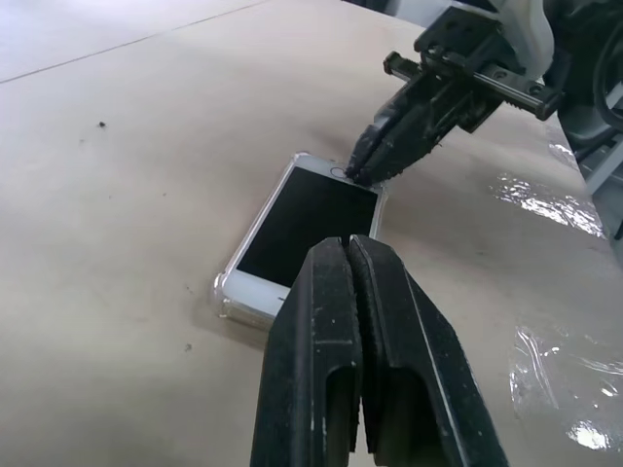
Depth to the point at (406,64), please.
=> 8.3 in.
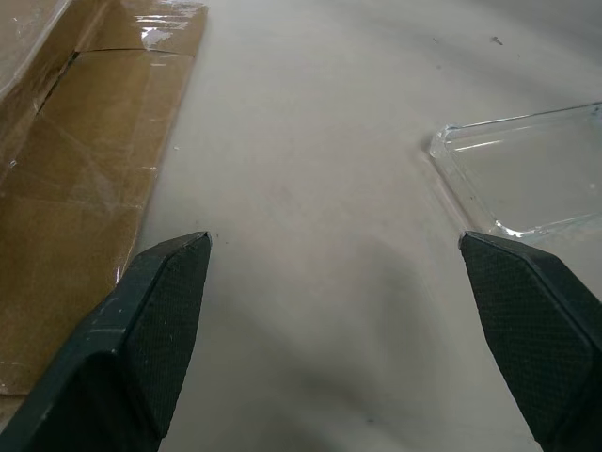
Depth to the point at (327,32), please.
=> 7.5 in.
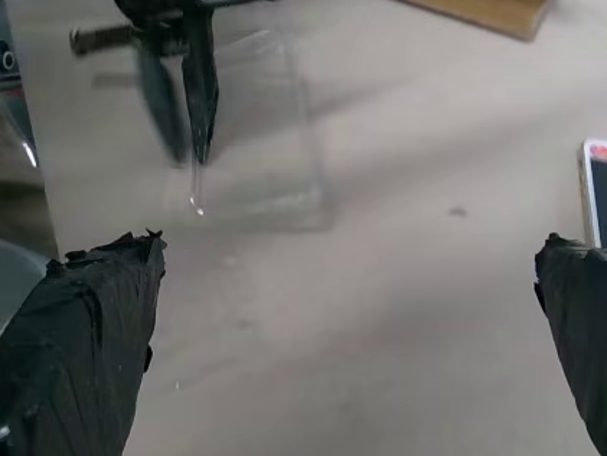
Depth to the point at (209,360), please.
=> 8.6 in.
